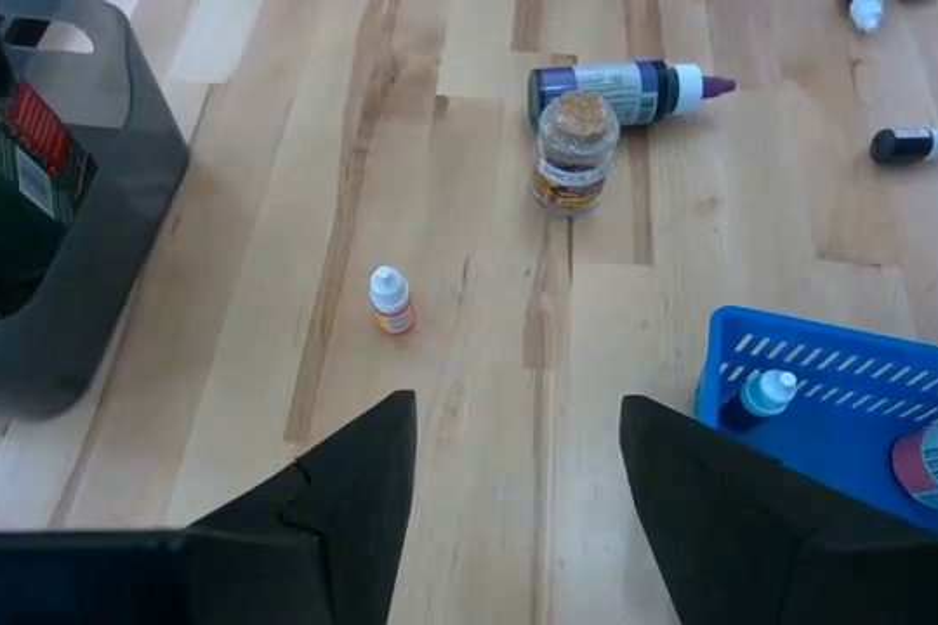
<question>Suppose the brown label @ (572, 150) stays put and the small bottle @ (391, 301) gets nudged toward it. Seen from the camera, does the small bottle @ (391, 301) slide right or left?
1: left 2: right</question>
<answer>2</answer>
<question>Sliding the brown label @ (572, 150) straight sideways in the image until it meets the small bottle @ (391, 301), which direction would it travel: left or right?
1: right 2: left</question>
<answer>2</answer>
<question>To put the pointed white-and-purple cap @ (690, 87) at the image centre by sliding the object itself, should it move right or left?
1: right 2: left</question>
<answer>2</answer>
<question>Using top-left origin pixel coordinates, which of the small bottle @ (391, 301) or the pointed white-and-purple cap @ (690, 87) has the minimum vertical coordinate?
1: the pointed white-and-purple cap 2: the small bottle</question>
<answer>1</answer>
